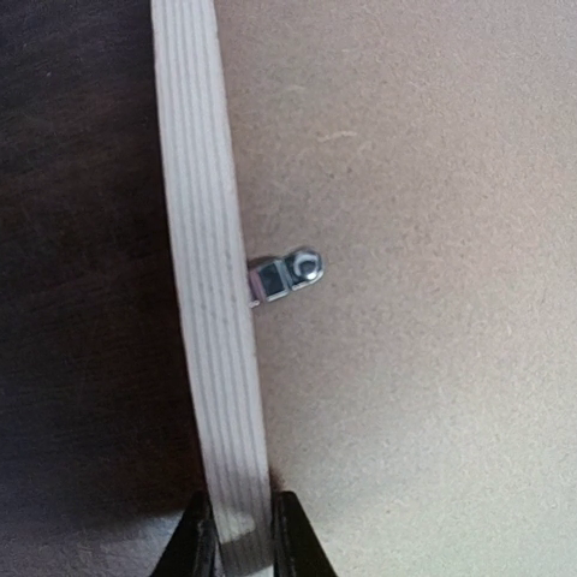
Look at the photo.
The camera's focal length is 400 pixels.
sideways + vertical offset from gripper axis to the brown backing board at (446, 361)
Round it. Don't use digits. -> Right by six centimetres and up by three centimetres
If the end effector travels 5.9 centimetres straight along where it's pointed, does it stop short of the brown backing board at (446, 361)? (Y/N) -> N
